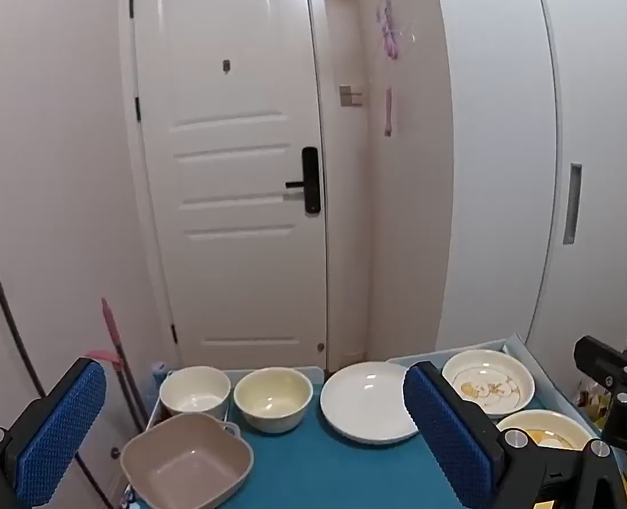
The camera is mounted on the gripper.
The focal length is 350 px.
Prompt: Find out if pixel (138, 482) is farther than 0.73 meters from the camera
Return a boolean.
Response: false

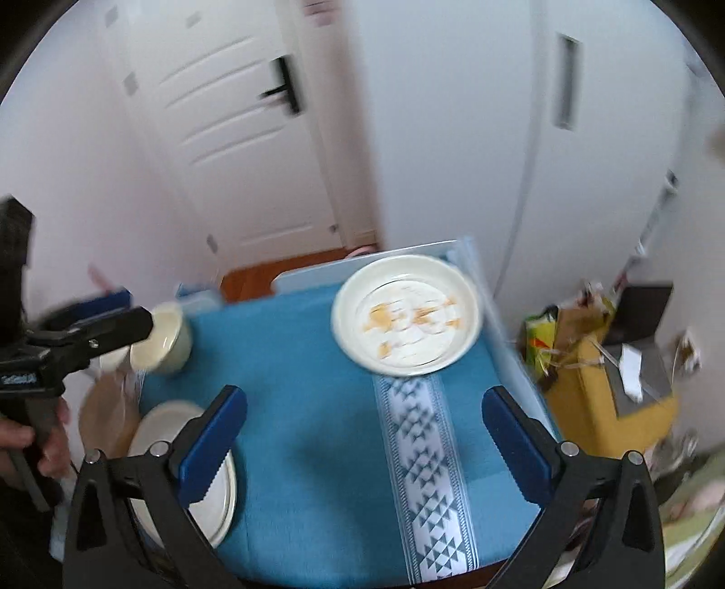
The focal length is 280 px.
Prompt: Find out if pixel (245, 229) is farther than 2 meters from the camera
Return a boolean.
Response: false

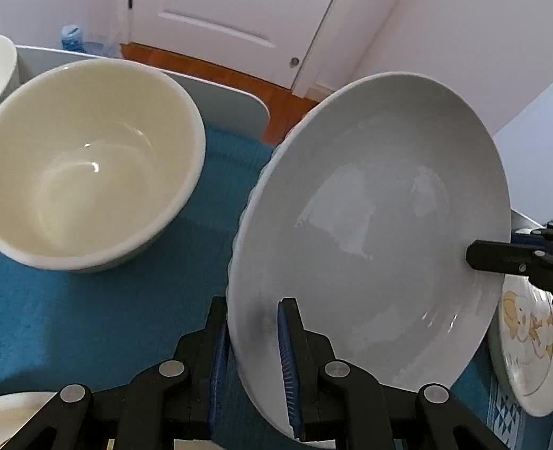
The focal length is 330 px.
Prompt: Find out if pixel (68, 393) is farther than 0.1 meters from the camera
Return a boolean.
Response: false

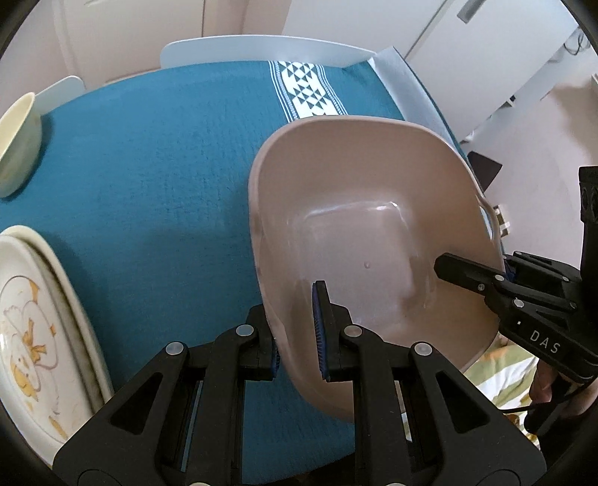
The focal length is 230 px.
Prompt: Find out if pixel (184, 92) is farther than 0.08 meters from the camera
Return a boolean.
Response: true

